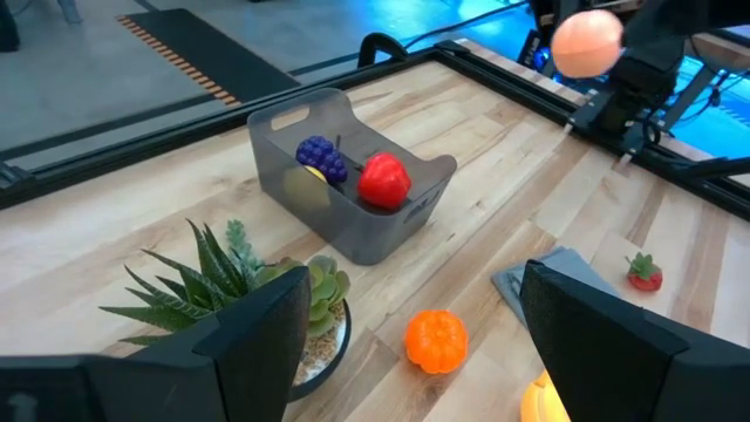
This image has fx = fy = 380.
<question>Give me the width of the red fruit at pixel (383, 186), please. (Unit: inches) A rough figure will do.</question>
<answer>2 inches</answer>
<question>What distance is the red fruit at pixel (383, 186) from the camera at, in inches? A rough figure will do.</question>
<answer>16 inches</answer>
